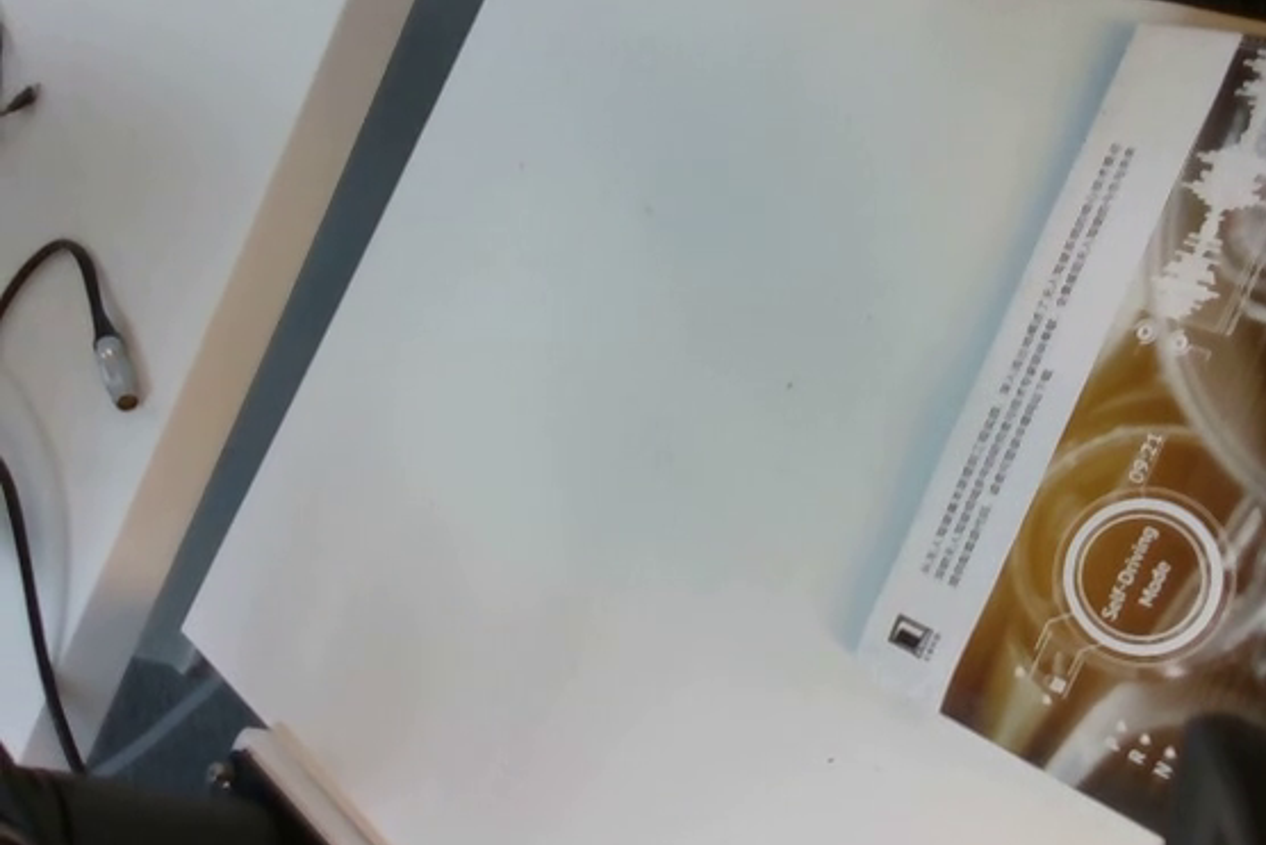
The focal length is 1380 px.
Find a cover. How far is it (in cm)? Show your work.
Position in the image: (1187, 515)
Opposite edges: (1158, 28), (1158, 827)
Apparent size = 827 − 28 = 799 px
Actual size ≈ 20.6 cm
Depth = focal length × actual size ÷ apparent size = 1380 × 20.6 ÷ 799 = 35.6 cm
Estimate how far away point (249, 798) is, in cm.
49.8
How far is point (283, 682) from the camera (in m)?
0.528
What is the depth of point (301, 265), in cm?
66.4
